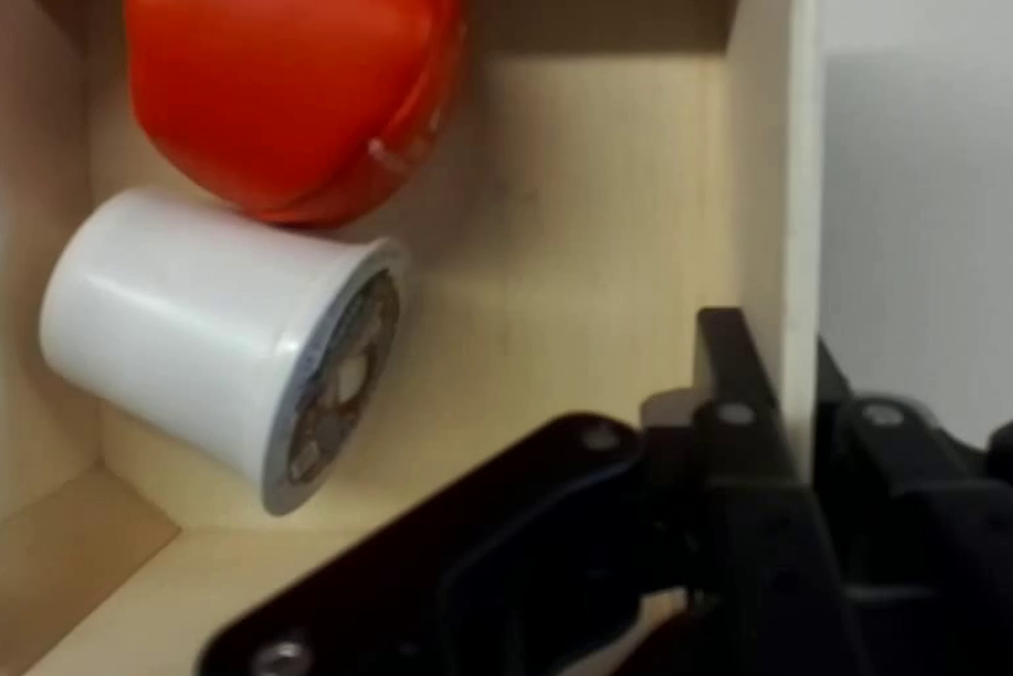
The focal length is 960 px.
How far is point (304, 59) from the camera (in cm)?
14.3
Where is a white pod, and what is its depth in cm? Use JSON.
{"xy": [187, 314], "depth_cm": 15.5}
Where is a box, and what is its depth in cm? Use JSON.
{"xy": [620, 208], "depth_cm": 19.0}
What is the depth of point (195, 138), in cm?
14.9
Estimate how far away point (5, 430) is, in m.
0.169
